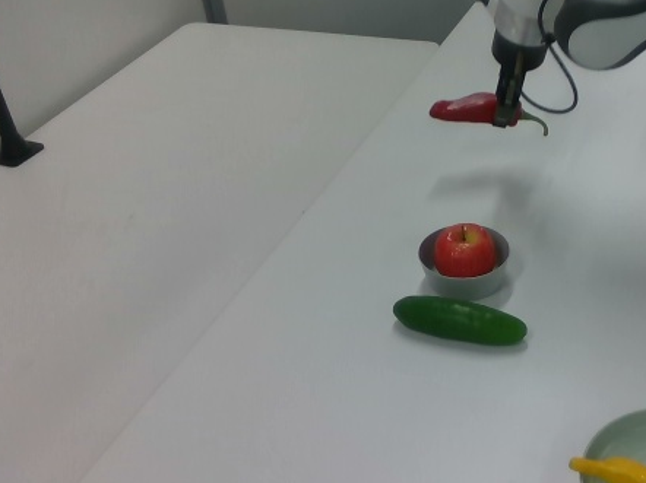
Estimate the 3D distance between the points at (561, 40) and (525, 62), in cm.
15.2
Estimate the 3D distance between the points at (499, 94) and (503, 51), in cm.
8.6
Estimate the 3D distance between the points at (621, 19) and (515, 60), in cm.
22.1
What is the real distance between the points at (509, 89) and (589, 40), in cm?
22.2
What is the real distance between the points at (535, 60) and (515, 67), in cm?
2.9
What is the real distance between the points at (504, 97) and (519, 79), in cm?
3.1
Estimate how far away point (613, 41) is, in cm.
100.1
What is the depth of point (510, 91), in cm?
121.4
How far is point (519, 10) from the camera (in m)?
1.11
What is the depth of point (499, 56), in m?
1.20
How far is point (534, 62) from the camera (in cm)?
118.9
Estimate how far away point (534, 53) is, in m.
1.17
